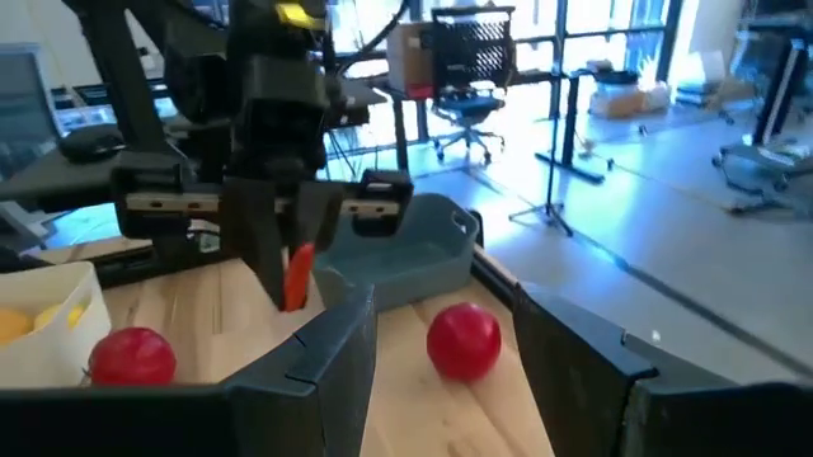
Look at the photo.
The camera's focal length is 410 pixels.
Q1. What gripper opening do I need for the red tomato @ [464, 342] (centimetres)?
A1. 6.5 cm

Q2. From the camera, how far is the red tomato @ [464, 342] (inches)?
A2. 14.3 in

